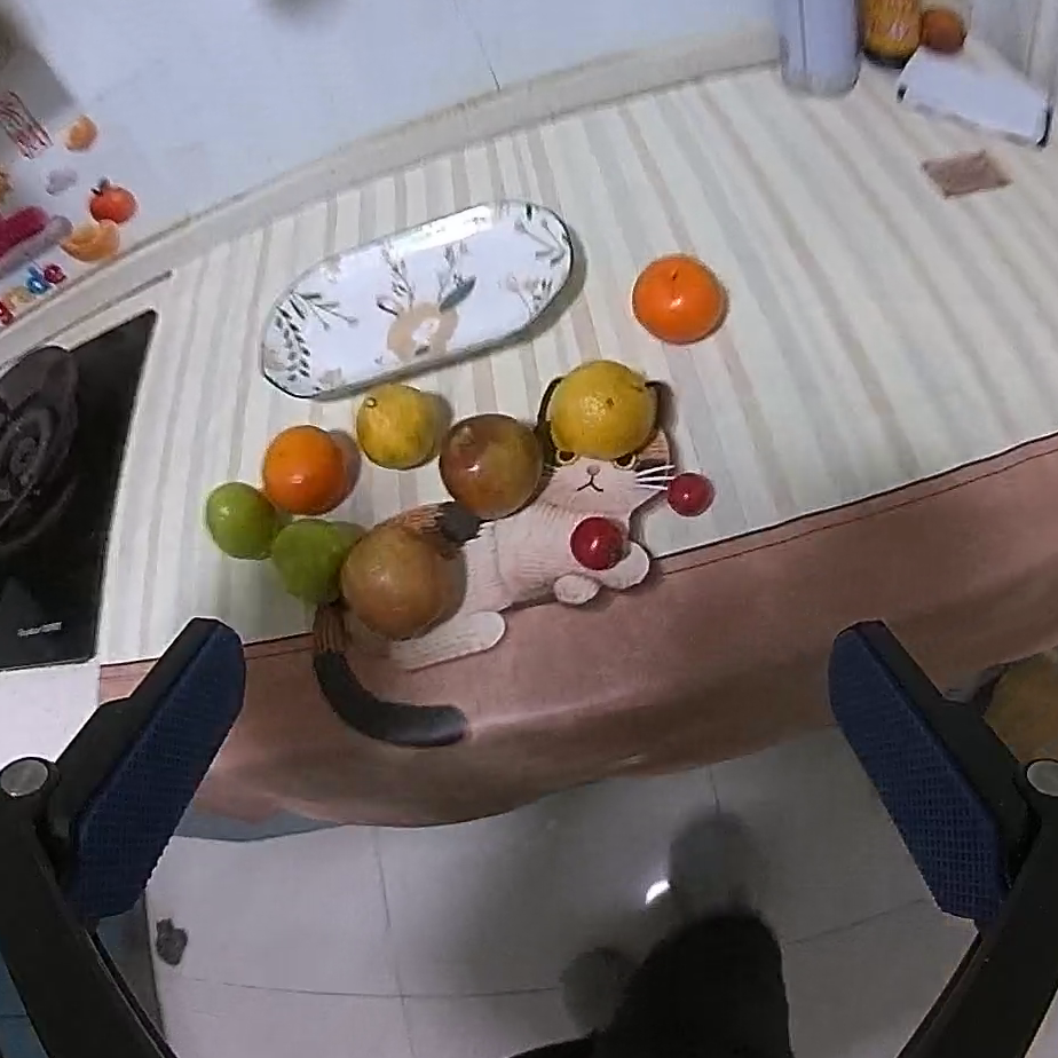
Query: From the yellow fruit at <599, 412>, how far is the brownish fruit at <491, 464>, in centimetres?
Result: 7.2
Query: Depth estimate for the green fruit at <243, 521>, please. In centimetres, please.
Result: 46.8
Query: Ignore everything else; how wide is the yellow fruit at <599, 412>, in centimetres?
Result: 6.6
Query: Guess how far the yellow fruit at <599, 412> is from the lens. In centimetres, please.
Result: 42.5
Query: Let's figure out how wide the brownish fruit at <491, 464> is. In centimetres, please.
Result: 6.4
